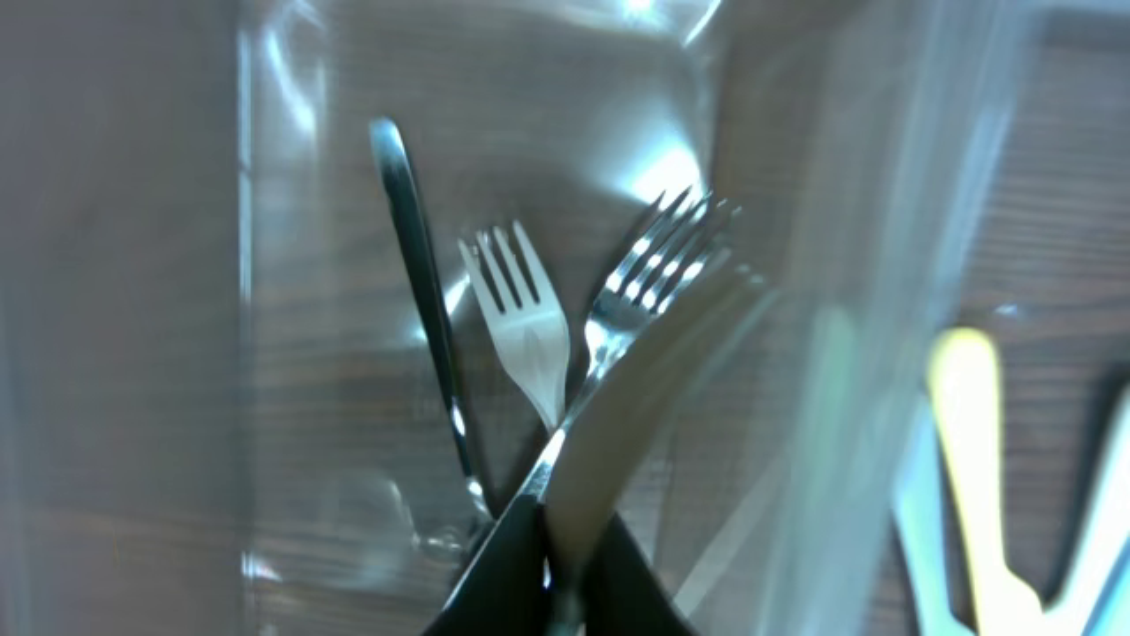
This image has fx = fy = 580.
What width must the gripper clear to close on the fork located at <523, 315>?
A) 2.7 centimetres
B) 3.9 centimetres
A)
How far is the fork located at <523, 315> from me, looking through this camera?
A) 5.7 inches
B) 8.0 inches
B)
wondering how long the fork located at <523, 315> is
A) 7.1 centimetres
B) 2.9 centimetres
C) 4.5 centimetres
A)
